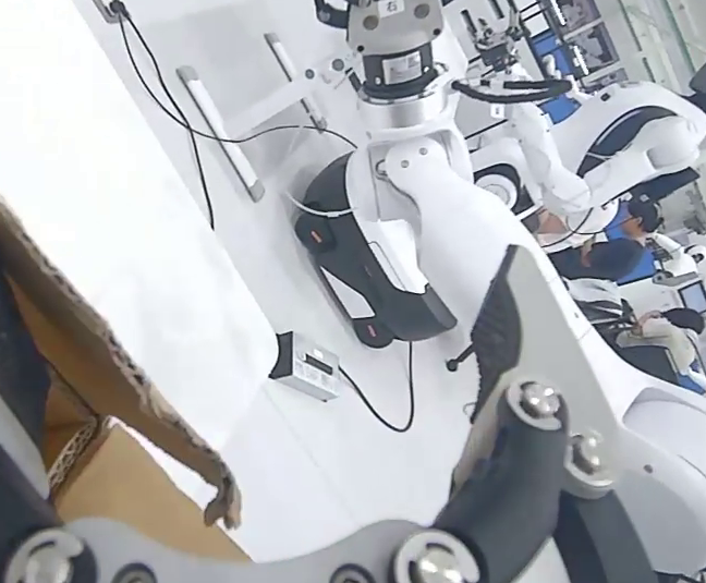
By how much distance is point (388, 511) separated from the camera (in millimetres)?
1824

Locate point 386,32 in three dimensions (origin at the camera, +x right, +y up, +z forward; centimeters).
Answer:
(2.8, 20.0, 39.5)

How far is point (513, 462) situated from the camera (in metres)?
0.083

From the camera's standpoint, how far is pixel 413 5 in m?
0.387

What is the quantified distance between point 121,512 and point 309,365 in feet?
4.468

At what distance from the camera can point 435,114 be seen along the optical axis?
44.1 centimetres

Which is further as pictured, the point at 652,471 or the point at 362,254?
the point at 362,254

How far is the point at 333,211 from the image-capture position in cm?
175.2

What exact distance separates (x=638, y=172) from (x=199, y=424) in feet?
4.316

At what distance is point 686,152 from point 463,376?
1.557 metres

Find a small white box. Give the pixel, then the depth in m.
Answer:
[306, 366], 1.545 m

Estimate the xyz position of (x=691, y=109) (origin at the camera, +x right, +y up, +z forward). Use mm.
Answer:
(843, 456, 1408)

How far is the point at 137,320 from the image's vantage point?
43.2cm

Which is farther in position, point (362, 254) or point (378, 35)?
point (362, 254)

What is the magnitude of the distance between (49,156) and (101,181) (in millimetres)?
55

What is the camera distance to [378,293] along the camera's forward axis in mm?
1798

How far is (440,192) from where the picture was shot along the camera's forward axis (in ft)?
1.476
